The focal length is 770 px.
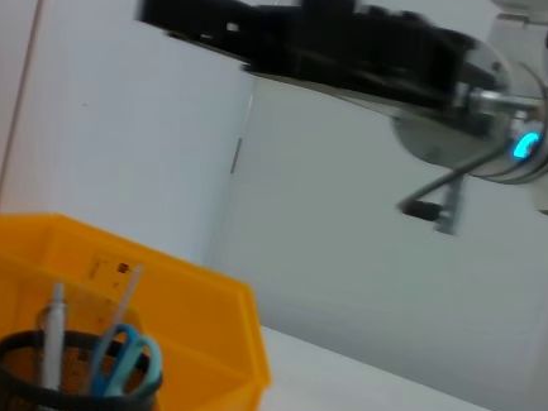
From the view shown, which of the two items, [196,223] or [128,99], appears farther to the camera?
[196,223]

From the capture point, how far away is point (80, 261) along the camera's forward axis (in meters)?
0.593

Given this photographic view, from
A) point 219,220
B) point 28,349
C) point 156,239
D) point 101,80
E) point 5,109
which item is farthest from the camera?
point 219,220

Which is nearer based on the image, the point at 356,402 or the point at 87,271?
the point at 87,271

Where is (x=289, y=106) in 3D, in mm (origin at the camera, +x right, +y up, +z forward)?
(17, 114, 888)

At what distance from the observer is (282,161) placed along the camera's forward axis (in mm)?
894

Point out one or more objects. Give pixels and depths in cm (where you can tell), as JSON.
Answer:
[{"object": "pale ruler", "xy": [127, 294]}, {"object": "grey pen", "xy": [55, 343], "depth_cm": 38.7}, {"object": "yellow bin", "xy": [181, 338], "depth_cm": 55.6}]

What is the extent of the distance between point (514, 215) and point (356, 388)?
251 mm

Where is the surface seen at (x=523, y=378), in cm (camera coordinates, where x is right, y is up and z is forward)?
(26.6, -18.6, 82.5)

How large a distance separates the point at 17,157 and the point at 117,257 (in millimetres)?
103

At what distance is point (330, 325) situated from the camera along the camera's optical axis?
2.914ft

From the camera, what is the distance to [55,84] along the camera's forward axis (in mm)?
583

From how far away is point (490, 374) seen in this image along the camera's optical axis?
834 mm

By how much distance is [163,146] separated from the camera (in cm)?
75.4

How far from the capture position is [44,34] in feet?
1.830

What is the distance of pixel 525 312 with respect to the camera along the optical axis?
0.820 m

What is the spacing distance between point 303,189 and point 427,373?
0.820 ft

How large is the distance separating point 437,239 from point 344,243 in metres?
0.103
